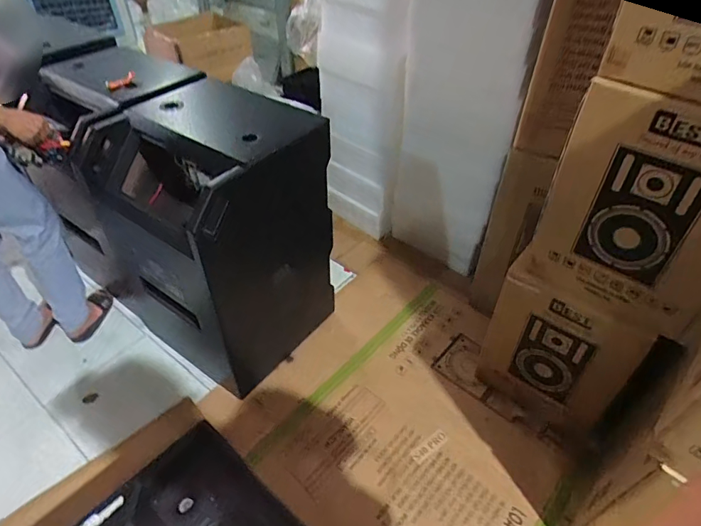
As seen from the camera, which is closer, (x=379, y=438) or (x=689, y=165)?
(x=689, y=165)

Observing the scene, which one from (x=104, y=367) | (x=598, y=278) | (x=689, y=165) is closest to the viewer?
(x=689, y=165)

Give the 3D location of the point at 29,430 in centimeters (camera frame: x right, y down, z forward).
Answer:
(-104.9, 54.7, 150.5)

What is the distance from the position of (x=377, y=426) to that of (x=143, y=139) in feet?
3.786

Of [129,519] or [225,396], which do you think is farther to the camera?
[225,396]

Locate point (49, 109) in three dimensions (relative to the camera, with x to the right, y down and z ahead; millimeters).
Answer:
(-921, -471, 1408)

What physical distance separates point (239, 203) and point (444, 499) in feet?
3.429

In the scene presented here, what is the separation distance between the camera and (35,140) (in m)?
1.284

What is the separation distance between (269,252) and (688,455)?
3.502 ft

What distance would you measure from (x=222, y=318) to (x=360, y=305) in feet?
2.580

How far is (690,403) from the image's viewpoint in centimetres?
78.5

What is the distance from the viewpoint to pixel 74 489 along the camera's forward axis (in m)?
1.292

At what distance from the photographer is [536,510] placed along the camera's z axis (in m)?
1.413

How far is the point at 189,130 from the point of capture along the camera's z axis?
4.122 feet

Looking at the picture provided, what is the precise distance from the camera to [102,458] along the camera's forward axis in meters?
1.362

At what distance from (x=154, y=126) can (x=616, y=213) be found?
1224mm

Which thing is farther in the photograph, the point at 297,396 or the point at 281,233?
the point at 297,396

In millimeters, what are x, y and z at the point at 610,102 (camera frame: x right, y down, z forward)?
(484, -299, 858)

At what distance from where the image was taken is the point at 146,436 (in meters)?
1.397

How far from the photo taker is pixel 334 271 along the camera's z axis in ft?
6.588

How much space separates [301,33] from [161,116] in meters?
1.024

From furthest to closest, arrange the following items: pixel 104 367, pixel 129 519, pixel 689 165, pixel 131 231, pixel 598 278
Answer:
1. pixel 104 367
2. pixel 131 231
3. pixel 598 278
4. pixel 689 165
5. pixel 129 519

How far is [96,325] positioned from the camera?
5.882ft
